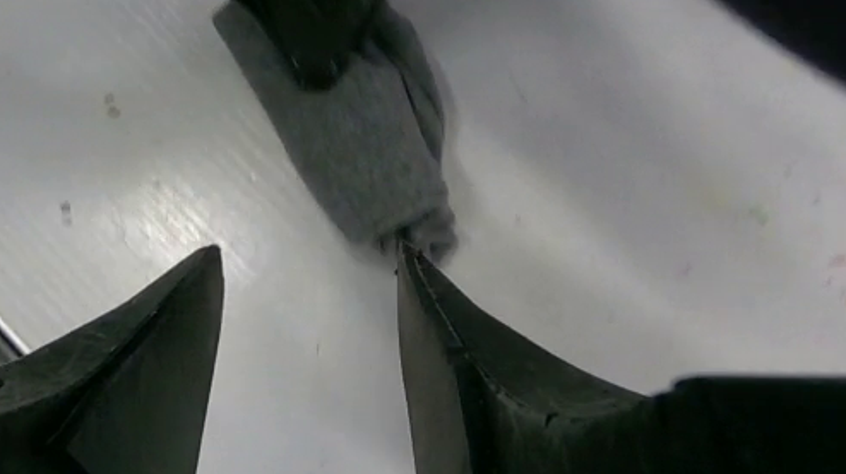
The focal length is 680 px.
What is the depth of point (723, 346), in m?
0.225
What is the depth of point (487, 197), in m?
0.234
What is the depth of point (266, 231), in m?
0.239
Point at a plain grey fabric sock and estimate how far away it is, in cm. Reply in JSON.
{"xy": [360, 139], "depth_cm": 20.5}
